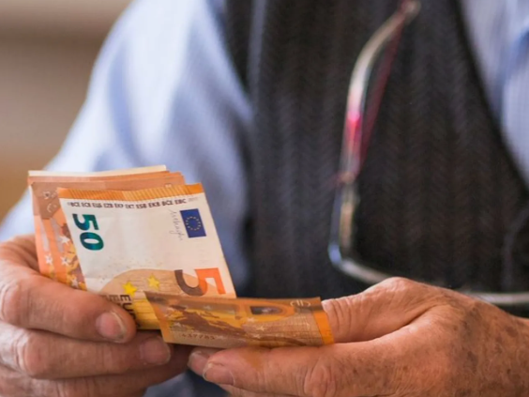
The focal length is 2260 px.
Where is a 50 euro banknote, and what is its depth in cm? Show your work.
Location: (240, 321)
Edge pixels: (157, 316), (331, 327)
Size in the image = √((331 − 157)² + (327 − 316)²) = 174 px
Real size ≈ 8.1 cm
Depth = focal length × real size ÷ size in the image = 2260 × 8.1 ÷ 174 = 105.2 cm
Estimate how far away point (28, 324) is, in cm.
112.5
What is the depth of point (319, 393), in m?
1.05
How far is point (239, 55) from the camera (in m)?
1.48
